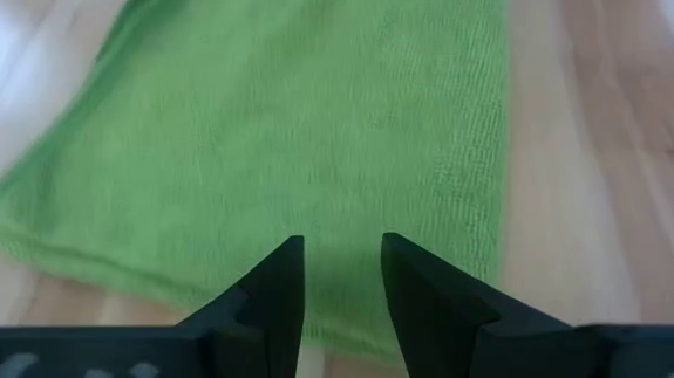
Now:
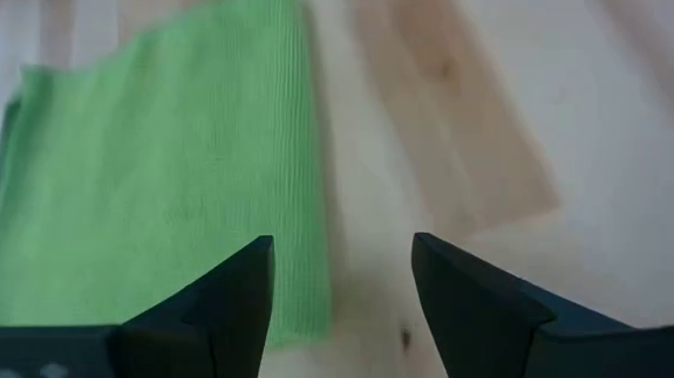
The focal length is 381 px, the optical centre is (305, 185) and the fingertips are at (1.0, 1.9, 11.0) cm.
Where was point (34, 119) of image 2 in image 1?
[156, 12]
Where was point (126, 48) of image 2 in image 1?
out of view
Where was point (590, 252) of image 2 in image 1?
out of view
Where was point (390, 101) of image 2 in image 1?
[604, 157]
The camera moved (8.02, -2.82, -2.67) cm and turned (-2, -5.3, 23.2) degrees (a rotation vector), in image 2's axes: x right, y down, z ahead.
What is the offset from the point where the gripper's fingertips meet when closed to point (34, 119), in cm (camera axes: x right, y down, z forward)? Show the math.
Match in image 1: (156, 12)
Lens distortion: small
Without the rotation = (156, 12) rotated by (2, 5.3, -23.2) degrees = (136, 68)
Shift in x = 136 - 34 = 102 px
Pixels from centre = 136 - 305 = -169 px
Depth = (focal length * move right - pixels from centre * move ahead) / shift = (381 * 8.02 - (-169) * (-2.67)) / 102 = (3055.62 - 451.23) / 102 = 2604.39 / 102 = 25.5 cm
Right of the camera ~ -18.4 cm
Down from the camera ~ -4.5 cm
From the fingertips = (right, down, depth) - fingertips = (-18.4, -4.5, 25.5) - (1.0, 1.9, 11.0) = (-19.4, -6.4, 14.5) cm
Between the fingers? no
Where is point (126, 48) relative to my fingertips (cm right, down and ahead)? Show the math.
Match in image 1: out of view, so can't triangulate
Depth ~ 24.2 cm
Right of the camera ~ -11.5 cm
Down from the camera ~ -8.8 cm
From the fingertips = (right, down, depth) - fingertips = (-11.5, -8.8, 24.2) - (1.0, 1.9, 11.0) = (-12.5, -10.7, 13.2) cm
Between the fingers? no
